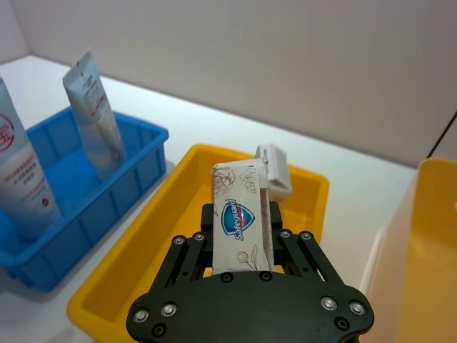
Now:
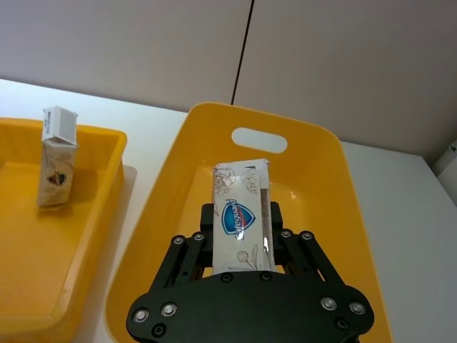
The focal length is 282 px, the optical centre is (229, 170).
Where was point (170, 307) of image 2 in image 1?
on the gripper
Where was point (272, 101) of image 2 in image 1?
out of view
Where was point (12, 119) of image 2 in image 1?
[220, 149]
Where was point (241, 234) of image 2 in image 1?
moved
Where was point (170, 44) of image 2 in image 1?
[374, 81]
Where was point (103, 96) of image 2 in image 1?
[281, 127]
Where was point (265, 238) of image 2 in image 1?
moved
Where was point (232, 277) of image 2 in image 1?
on the gripper
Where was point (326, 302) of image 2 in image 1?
on the gripper
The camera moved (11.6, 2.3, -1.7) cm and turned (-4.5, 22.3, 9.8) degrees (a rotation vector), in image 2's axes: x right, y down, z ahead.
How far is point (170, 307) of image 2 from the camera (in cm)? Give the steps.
In image 1: it moves with the camera, so can't triangulate
Estimated depth ≈ 10.8 cm
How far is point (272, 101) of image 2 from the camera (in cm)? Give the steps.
In image 1: out of view, so can't triangulate
Estimated depth ≈ 52.3 cm
